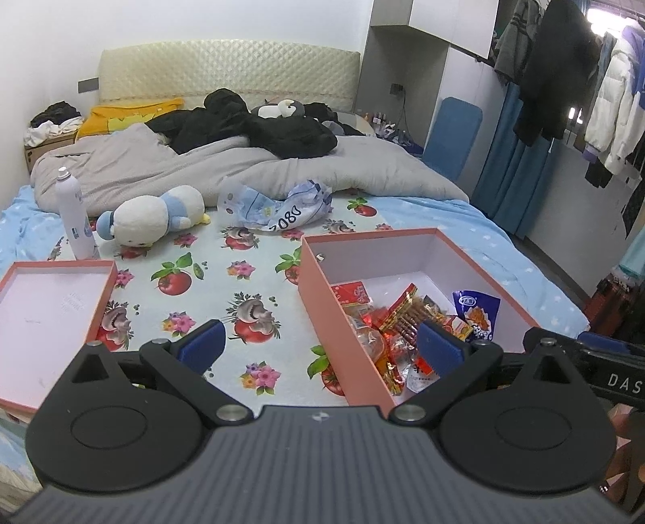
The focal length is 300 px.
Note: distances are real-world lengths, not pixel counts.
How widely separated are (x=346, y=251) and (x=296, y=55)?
177.9 cm

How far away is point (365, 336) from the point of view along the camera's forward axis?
395 millimetres

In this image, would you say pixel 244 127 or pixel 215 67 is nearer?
pixel 244 127

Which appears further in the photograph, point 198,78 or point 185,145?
point 198,78

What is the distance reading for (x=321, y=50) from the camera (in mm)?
1753

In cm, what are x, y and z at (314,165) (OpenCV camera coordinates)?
(-2.5, -27.0, 91.3)

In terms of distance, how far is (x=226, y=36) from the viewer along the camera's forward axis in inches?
61.10

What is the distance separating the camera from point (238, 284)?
0.565 metres

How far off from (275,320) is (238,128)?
0.749m

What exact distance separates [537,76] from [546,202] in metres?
1.337

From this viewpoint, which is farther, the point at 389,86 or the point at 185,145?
the point at 389,86

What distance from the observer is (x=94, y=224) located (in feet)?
2.096

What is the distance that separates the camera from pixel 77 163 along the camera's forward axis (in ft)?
2.587

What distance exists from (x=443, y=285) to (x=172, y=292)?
0.555 meters

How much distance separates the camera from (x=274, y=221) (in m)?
0.717

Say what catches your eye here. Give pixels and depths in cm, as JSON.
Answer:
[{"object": "grey duvet", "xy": [202, 165], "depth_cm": 76.6}, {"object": "white spray can", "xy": [75, 216], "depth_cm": 43.4}, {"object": "blue bag", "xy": [478, 308], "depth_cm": 44.3}, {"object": "fruit-print sheet", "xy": [226, 290], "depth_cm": 54.7}, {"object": "crumpled plastic bag", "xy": [278, 208], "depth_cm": 76.4}, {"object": "plush toy", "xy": [155, 216], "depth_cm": 56.2}]

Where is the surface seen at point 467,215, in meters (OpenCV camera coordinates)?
(0.511, -0.130, 0.977)

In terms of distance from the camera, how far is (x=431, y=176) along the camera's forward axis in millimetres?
1063
